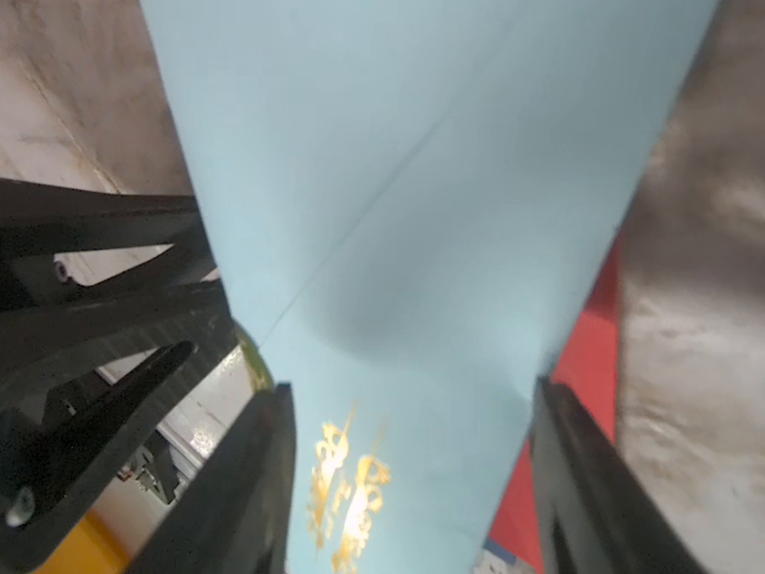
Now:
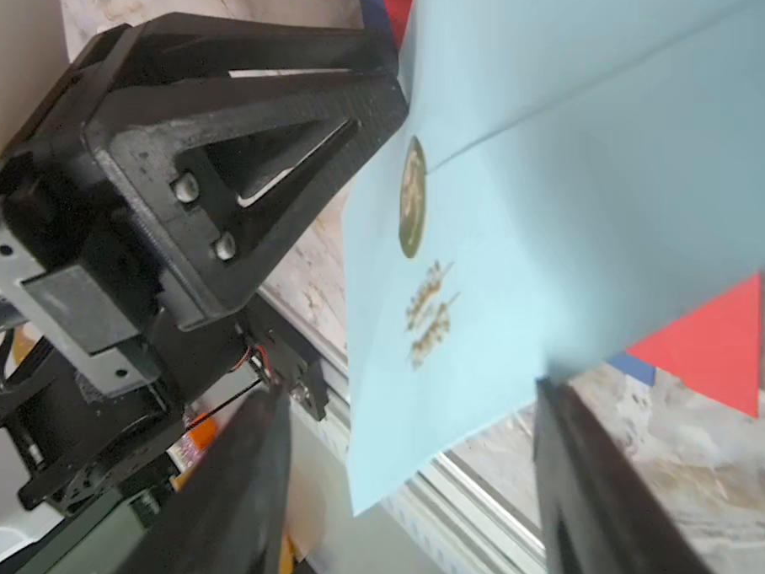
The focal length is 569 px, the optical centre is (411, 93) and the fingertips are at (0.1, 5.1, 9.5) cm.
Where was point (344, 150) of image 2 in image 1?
[178, 371]
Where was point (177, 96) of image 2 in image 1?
out of view
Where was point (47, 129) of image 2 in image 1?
out of view
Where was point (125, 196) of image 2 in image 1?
out of view
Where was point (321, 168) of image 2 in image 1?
[153, 388]
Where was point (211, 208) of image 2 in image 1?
out of view
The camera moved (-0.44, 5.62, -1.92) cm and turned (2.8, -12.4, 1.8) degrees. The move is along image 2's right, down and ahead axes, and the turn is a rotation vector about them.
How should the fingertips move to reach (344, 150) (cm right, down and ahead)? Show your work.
Same point in image 1: (178, 371)
Lens distortion: small
Without the rotation = (178, 371) rotated by (-2.8, 12.4, -1.8) degrees = (317, 393)
Parallax in y = 393 - 150 = 243 px
Pixels from centre = 393 - 93 = 300 px
Depth = (focal length × move down - pixels from centre × move ahead) / parallax = (569 × 5.62 - 300 × (-1.92)) / 243 = (3197.78 - (-576)) / 243 = 3773.78 / 243 = 15.5 cm
Right of the camera ≈ -1.8 cm
Down from the camera ≈ 1.4 cm
Offset = (right, down, depth) - fingertips = (-1.8, 1.4, 15.5) - (0.1, 5.1, 9.5) = (-1.9, -3.7, 6.0) cm
Between the fingers? no
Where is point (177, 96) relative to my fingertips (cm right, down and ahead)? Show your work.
Same point in image 1: out of view, so can't triangulate
Depth by eye ≈ 14.2 cm
Right of the camera = (x - centre x) × depth / focal length = (177 - 411) × 14.2 / 569 = -5.8 cm
Down from the camera = (y - centre y) × depth / focal length = (96 - 93) × 14.2 / 569 = 0.1 cm
Offset = (right, down, depth) - fingertips = (-5.8, 0.1, 14.2) - (0.1, 5.1, 9.5) = (-5.9, -5.0, 4.7) cm
Between the fingers? no
